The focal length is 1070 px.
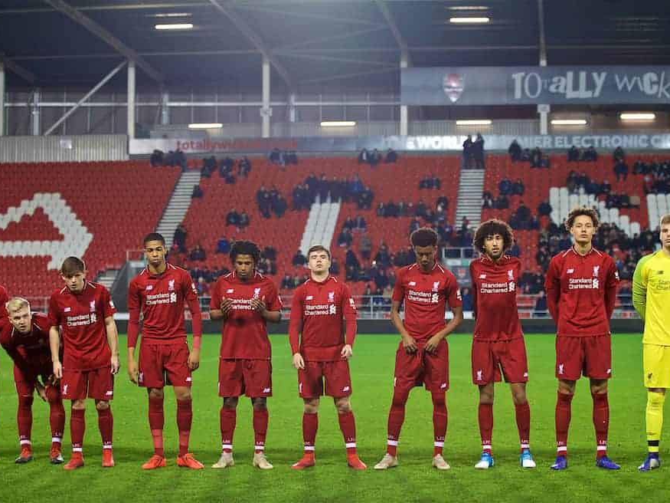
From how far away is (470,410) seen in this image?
13793 millimetres

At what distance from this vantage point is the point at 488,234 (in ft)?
31.3

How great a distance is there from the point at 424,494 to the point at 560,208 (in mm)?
31101

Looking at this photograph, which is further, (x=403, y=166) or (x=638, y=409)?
(x=403, y=166)

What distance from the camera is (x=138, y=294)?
982 centimetres

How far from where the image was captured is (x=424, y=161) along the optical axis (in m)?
42.1

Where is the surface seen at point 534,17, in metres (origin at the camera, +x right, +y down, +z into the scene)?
(7.03, -8.24, 37.32)

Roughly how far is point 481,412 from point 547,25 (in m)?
31.0

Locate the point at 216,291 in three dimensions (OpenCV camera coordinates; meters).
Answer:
(-1.09, 0.37, 9.84)

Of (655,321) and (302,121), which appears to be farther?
(302,121)

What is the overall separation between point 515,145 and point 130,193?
1494 centimetres

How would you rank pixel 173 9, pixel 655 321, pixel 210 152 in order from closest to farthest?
pixel 655 321
pixel 173 9
pixel 210 152

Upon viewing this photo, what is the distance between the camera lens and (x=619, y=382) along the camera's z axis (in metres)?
17.2

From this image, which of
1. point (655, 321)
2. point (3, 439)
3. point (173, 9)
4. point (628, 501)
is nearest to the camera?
point (628, 501)

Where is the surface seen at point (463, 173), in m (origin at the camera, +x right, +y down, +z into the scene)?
(5.00, -3.02, 41.27)

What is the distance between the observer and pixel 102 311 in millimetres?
9896

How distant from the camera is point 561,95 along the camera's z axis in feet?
133

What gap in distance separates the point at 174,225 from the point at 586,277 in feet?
103

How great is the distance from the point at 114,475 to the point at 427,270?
10.7 ft

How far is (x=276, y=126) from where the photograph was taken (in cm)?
4648

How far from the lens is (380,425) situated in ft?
40.9

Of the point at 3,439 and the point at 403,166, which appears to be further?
the point at 403,166

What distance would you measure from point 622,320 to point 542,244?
4.00 m
